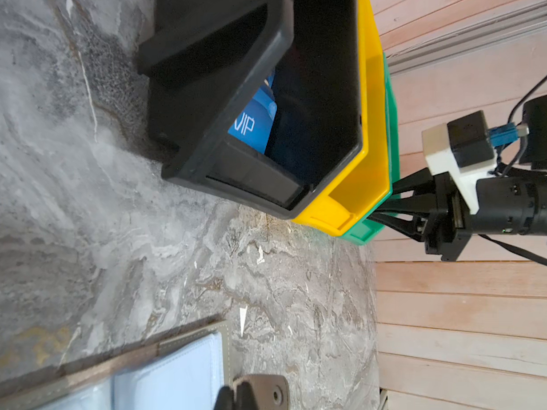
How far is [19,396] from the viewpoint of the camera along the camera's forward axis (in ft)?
0.267

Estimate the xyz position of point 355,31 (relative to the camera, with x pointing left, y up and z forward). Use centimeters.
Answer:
(-5.3, 10.7, 21.8)

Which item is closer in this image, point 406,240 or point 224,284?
point 224,284

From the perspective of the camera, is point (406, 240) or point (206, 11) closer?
point (206, 11)

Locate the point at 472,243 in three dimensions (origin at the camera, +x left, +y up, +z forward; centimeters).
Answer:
(-41.6, -8.0, 69.5)

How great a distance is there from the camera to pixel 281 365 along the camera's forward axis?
9.94 inches

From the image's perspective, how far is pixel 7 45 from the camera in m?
0.095

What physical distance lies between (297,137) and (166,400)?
0.174 metres

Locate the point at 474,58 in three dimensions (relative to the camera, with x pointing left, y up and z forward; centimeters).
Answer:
(-43.0, 29.4, 74.7)

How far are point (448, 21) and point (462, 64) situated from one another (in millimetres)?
97

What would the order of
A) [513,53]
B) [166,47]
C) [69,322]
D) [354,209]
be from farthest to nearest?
[513,53]
[354,209]
[166,47]
[69,322]

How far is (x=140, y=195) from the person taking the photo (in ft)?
0.451

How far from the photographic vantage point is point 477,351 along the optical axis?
66.2 centimetres

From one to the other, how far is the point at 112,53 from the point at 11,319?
0.110m

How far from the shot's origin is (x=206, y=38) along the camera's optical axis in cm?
12.0

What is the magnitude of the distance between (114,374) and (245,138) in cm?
14.7

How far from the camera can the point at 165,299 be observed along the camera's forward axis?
0.145 m

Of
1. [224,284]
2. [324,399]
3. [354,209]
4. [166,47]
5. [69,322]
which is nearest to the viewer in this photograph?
[69,322]

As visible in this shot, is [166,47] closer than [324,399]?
Yes

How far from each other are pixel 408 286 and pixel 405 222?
0.411 meters

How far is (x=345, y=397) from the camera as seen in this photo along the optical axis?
0.410 meters

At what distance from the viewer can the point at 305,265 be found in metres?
0.320

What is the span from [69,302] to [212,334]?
8.3 centimetres
